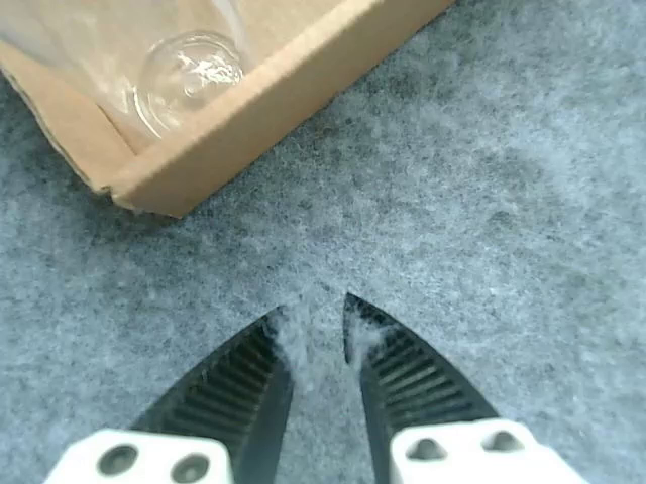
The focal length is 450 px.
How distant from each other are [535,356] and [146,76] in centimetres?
14.2

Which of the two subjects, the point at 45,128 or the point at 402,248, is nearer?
the point at 45,128

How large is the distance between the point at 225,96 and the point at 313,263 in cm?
5.6

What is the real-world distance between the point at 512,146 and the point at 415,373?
0.07 m

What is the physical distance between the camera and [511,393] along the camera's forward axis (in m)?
0.13

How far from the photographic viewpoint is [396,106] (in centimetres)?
13.6

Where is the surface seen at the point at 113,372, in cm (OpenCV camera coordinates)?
(-6.1, 3.9, 13.5)

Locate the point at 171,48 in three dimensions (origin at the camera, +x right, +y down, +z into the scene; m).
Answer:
(-0.046, -0.059, 0.141)

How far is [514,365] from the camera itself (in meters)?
0.13

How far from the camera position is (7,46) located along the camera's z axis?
0.11 meters

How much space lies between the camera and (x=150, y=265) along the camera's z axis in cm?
13.7

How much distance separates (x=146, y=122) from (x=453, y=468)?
12.3 cm

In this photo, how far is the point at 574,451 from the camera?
12.7 cm

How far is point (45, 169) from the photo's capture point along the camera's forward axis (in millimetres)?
140

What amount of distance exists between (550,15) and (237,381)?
5.32 inches

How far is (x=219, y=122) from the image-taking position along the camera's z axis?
96 mm

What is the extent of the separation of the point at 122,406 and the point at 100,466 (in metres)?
0.07

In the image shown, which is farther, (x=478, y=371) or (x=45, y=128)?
(x=478, y=371)

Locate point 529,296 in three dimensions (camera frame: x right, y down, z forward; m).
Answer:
(0.059, 0.016, 0.131)

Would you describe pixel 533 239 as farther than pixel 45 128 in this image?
Yes

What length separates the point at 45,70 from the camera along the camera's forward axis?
0.399 feet
